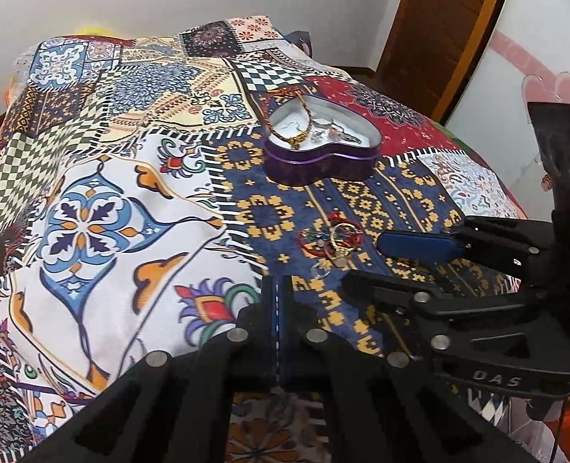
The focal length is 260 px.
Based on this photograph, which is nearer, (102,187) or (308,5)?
(102,187)

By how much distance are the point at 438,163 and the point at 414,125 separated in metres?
0.079

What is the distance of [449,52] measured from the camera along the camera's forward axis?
3.840 ft

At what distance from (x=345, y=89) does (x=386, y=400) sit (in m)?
0.351

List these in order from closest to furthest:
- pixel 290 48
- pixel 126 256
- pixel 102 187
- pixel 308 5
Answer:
pixel 126 256 < pixel 102 187 < pixel 290 48 < pixel 308 5

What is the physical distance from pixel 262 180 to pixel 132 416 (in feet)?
0.608

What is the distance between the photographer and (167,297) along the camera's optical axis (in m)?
0.109

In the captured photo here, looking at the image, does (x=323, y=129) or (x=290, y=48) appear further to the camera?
(x=290, y=48)

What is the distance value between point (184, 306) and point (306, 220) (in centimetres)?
10.7

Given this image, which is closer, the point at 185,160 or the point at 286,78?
the point at 185,160

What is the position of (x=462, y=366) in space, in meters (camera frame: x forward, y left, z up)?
(0.066, -0.062, -0.048)

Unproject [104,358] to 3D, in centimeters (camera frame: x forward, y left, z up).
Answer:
(8.8, 8.2, -6.0)

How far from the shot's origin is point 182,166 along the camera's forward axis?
7.86 inches

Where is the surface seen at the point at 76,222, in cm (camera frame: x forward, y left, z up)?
(12.0, 12.5, 0.4)

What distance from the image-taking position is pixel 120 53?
36.4 centimetres

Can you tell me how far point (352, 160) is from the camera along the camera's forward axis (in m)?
0.193

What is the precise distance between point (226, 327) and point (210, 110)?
229mm

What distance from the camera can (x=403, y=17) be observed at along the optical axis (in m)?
1.326

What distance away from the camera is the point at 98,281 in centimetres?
10.3

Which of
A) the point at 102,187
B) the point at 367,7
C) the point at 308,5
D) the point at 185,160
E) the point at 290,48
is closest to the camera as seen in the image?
the point at 102,187

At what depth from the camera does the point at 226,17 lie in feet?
3.386

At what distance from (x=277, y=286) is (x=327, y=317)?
4.7cm

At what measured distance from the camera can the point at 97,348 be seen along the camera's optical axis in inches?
3.48
